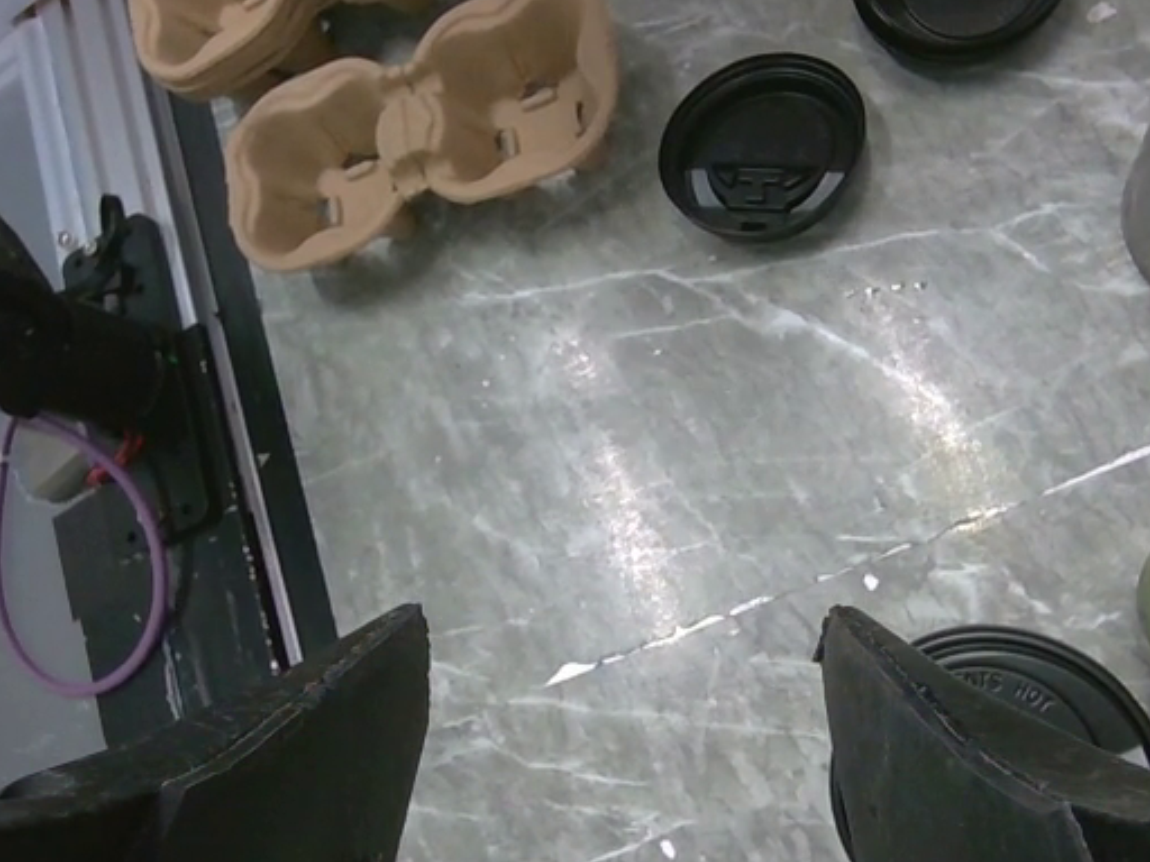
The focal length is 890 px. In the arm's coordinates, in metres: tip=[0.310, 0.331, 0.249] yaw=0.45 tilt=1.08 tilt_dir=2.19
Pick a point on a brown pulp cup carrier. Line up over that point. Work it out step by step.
Brown pulp cup carrier: at (497, 106)
Spot straight below the gripper: (827, 654)
Gap right in the picture ≈ -0.155 m
Gap up in the picture ≈ 0.279 m
Picture right, in the arm's axes = (cos(yaw), sin(yaw)) = (cos(0.45), sin(0.45)) = (0.900, 0.435)
Picture up, in the arm's axes = (-sin(yaw), cos(yaw)) = (-0.435, 0.900)
Move = gap right * picture right + gap up * picture up = -0.155 * (0.900, 0.435) + 0.279 * (-0.435, 0.900) = (-0.261, 0.184) m
Target = tip + move = (0.310, 0.331) + (-0.261, 0.184) = (0.049, 0.515) m
Distance to move = sqrt((-0.261)^2 + 0.184^2) = 0.319 m
Lined up before moving (within 0.02 m)? 0.319 >= 0.02, so no
